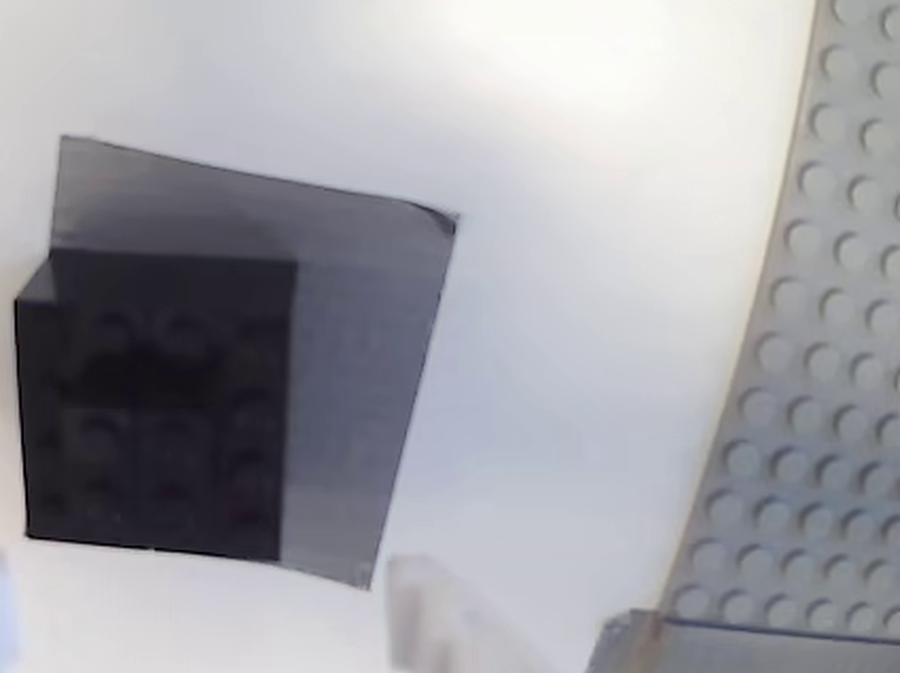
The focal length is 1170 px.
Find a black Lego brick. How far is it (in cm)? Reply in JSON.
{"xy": [149, 356], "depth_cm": 13.2}
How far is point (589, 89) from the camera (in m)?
0.137
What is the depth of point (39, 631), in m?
0.172
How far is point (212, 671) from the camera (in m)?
0.172
